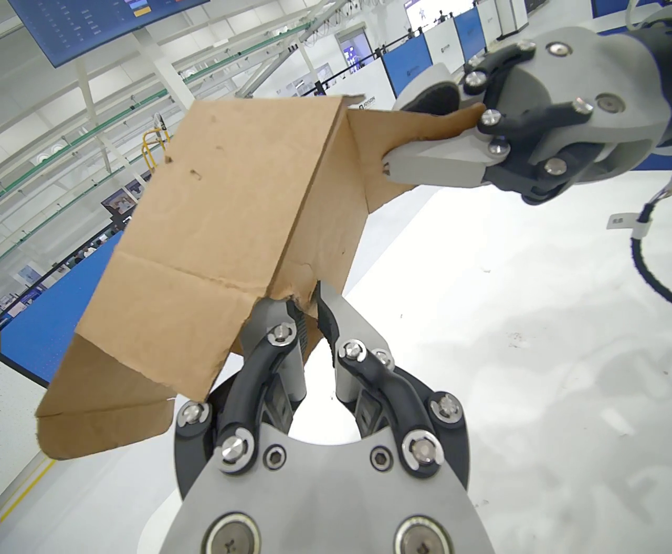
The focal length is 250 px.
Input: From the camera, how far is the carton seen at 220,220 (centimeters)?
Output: 10 centimetres
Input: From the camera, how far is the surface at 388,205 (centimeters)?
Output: 232 centimetres
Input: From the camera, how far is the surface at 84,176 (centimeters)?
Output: 357 centimetres
